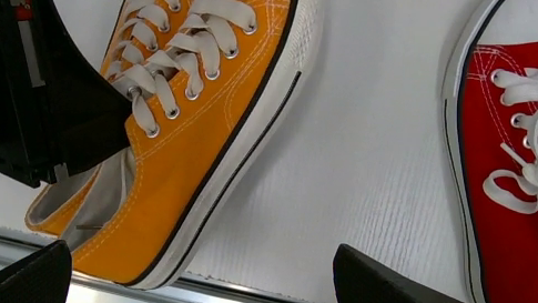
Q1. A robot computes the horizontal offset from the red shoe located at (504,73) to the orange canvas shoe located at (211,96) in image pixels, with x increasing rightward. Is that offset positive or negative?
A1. Negative.

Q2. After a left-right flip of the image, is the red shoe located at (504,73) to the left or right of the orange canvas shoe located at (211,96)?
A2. Left.

